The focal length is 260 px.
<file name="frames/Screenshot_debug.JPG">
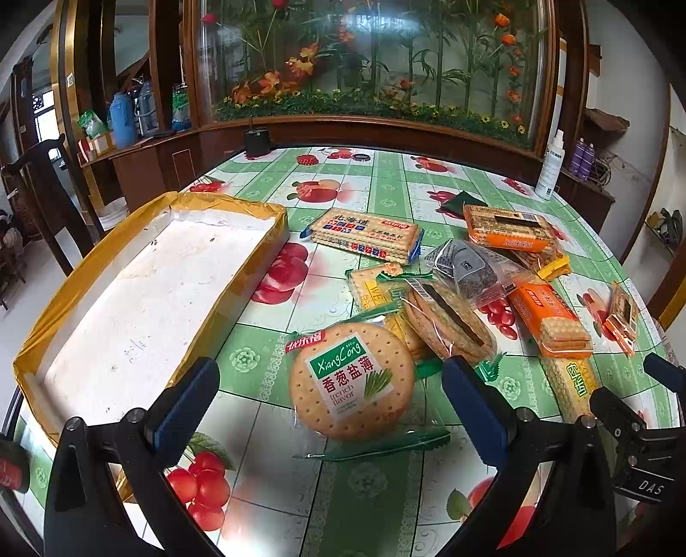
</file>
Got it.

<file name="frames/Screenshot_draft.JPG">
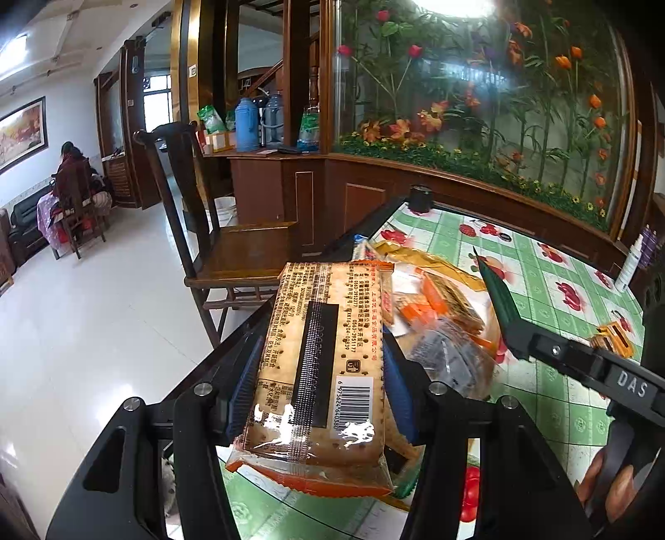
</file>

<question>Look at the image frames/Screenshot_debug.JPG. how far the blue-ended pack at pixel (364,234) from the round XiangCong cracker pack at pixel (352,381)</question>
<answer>15.5 cm</answer>
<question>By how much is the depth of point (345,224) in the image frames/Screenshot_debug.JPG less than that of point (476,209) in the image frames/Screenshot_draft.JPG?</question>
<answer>83.0 cm</answer>
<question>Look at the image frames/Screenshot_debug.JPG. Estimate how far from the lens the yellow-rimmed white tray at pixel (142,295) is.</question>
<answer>22.0 cm</answer>
